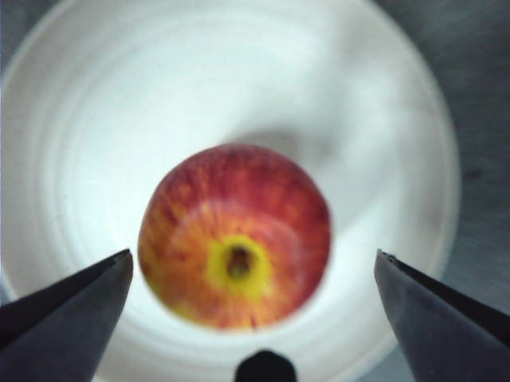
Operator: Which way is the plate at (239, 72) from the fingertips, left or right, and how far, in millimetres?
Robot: left by 10mm
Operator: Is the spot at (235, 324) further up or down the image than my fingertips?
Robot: down
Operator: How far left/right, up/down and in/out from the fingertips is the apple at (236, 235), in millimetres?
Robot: left by 8mm, then up by 17mm, then back by 14mm
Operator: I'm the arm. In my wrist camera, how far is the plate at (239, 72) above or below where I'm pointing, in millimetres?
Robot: up by 63mm
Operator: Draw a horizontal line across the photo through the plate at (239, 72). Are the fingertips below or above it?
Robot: below
